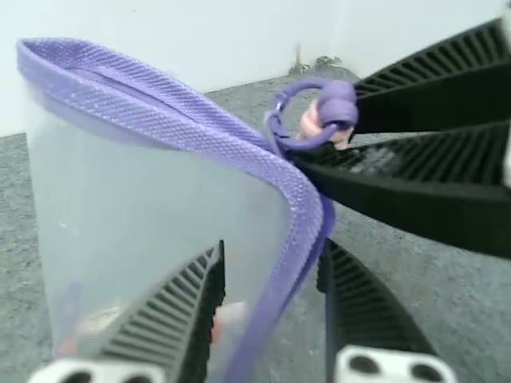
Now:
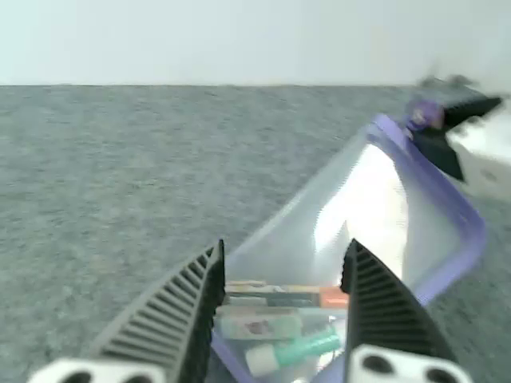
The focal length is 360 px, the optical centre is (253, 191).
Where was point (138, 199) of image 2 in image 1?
out of view
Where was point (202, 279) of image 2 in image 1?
on the gripper
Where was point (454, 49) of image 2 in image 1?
[309, 32]
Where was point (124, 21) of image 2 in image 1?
out of view
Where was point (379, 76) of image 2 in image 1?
[249, 73]
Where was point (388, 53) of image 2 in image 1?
[248, 49]
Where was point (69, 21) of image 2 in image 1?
out of view
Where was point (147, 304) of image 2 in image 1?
on the gripper
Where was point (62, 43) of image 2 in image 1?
out of view
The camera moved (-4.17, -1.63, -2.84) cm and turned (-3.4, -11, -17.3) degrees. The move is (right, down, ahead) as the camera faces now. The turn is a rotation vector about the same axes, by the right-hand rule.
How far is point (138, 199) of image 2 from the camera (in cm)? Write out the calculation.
Match in image 1: out of view, so can't triangulate
Depth ≈ 35.6 cm
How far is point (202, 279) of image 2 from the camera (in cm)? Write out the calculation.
Match in image 1: it moves with the camera, so can't triangulate
Depth ≈ 11.0 cm
